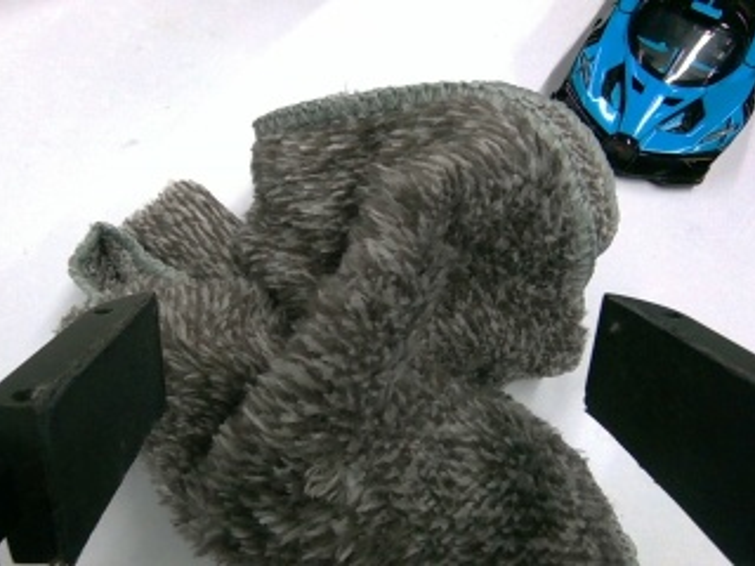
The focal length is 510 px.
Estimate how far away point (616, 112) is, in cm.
19.2
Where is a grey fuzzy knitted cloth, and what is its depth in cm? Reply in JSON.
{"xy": [362, 305], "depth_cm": 7.9}
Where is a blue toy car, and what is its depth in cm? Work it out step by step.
Position in the image: (659, 88)
Endpoints: (586, 41), (754, 106)
Size in the image = √((754 - 586)² + (106 - 41)²) = 180 px
True size ≈ 6.5 cm
Distance = focal length × true size / size in the image = 510 × 6.5 / 180 = 18.4 cm
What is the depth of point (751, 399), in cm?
6.7
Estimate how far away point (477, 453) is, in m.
0.093
